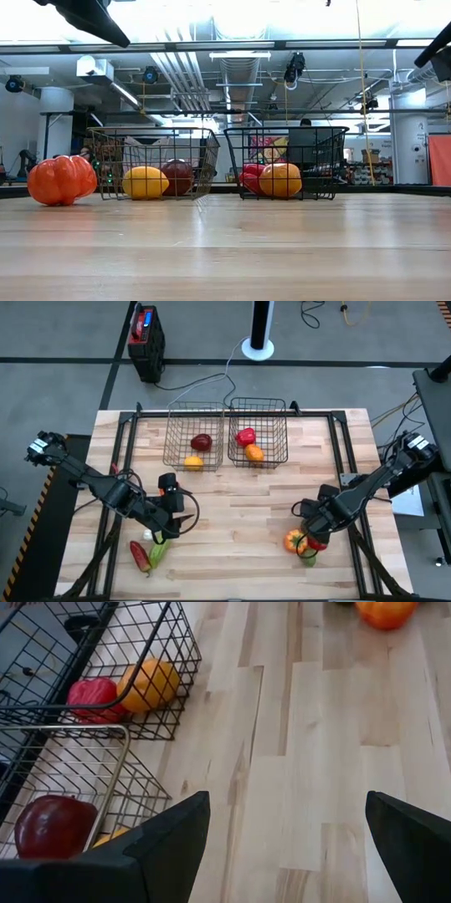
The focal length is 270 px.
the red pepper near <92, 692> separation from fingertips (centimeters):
37.8
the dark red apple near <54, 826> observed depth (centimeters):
28.6
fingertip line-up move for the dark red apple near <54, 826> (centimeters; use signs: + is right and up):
(-23.6, -11.5)
